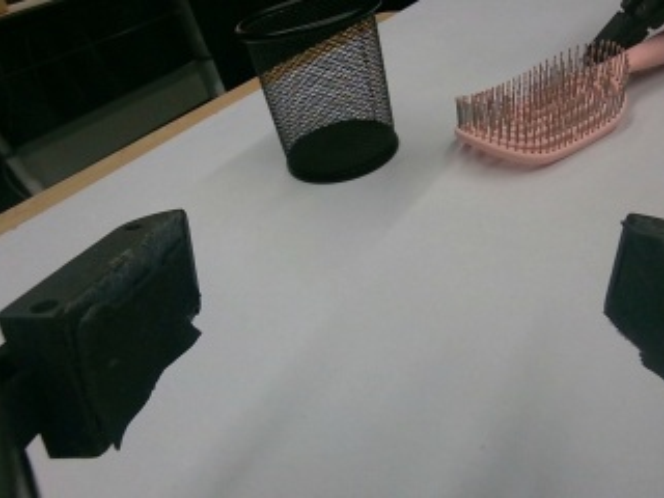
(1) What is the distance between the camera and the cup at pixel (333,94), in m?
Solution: 0.270 m
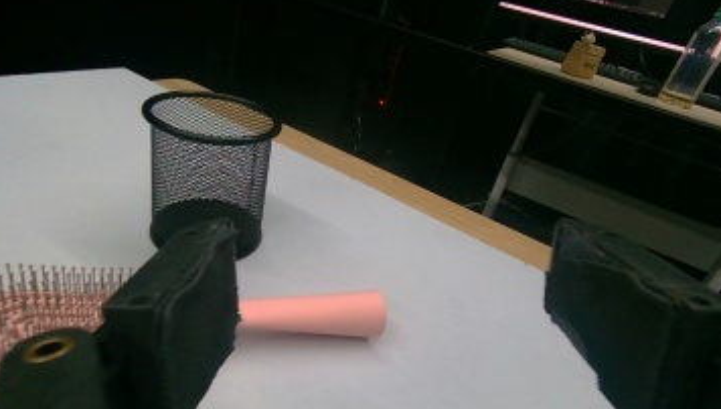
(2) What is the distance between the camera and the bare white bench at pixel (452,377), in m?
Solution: 0.273 m
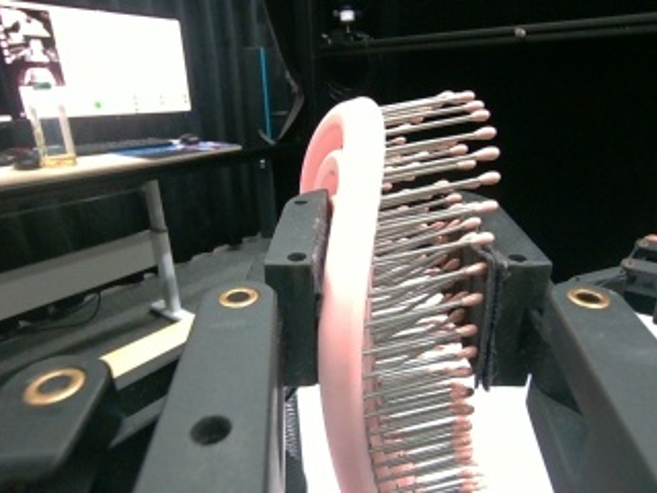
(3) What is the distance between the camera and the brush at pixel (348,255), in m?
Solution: 0.087 m
